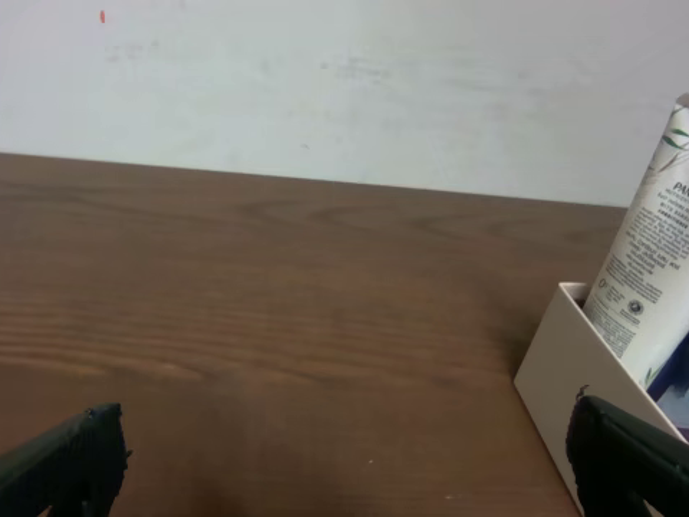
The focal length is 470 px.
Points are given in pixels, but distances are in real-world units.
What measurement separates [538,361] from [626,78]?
17.21 inches

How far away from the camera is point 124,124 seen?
21.67 inches

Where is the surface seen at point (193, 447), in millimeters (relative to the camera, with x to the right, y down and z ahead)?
(-88, 109, 267)

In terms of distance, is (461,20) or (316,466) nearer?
(316,466)

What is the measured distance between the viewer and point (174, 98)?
1.766ft

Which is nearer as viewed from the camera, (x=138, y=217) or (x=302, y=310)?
(x=302, y=310)

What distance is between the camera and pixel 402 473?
10.72 inches

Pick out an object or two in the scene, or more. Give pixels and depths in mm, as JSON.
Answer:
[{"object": "tube", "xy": [679, 246], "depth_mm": 228}]

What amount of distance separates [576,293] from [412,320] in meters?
0.136

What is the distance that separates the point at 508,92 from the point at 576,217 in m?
0.189

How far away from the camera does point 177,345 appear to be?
1.091 ft

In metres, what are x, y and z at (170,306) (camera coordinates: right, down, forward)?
(-0.138, 0.038, 0.366)

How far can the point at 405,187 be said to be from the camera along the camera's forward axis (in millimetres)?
623

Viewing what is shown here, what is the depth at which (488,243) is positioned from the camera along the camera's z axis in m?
0.523

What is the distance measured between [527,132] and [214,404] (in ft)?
1.646

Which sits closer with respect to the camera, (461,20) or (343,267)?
(343,267)

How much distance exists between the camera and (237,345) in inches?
13.41

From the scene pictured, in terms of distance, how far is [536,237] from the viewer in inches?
21.74
